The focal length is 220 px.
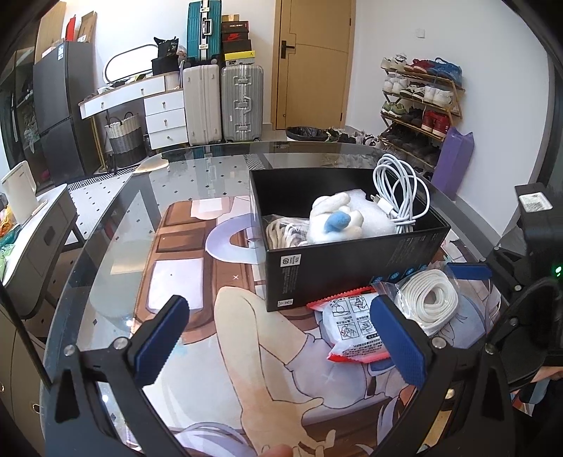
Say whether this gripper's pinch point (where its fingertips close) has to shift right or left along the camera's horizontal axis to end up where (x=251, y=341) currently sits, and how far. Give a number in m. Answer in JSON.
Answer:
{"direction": "left", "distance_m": 0.022}

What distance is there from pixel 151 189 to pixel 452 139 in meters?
1.50

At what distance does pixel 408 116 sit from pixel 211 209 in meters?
1.67

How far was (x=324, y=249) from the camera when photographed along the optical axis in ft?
0.44

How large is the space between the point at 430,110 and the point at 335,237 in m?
1.62

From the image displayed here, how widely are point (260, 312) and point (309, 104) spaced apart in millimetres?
2478

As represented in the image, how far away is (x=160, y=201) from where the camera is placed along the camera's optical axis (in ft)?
0.99

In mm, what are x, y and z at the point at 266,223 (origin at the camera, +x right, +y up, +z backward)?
(-12, 10, -193)

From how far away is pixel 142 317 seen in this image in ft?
0.51

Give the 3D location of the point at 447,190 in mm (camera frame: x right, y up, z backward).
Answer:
(1133, 297, -1123)

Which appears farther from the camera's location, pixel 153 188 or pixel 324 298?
pixel 153 188

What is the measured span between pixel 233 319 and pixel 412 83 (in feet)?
6.06

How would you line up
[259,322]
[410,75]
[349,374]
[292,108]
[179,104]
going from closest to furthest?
[349,374] < [259,322] < [410,75] < [179,104] < [292,108]

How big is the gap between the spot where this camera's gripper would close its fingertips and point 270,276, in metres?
0.01

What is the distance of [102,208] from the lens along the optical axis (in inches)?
40.73

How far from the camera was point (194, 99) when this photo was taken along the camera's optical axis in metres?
1.37

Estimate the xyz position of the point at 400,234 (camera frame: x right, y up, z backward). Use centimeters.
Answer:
(9.1, -0.1, -14.6)

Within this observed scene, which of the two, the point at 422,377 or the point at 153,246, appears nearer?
the point at 422,377

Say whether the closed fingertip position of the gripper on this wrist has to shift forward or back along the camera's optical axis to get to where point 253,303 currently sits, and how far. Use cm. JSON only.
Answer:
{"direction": "forward", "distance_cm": 4.9}

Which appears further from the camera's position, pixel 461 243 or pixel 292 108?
pixel 292 108

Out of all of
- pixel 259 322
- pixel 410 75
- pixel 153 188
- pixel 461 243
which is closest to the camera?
pixel 259 322

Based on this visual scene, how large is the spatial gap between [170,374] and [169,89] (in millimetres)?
1880

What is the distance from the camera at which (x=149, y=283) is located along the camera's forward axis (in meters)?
0.18

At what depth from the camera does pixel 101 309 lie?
6.03 inches

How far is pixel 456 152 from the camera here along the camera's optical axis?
36.31 inches

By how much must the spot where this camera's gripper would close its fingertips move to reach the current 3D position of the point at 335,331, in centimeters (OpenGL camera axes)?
(4.0, -3.5, -1.0)

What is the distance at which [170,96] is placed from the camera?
1306mm
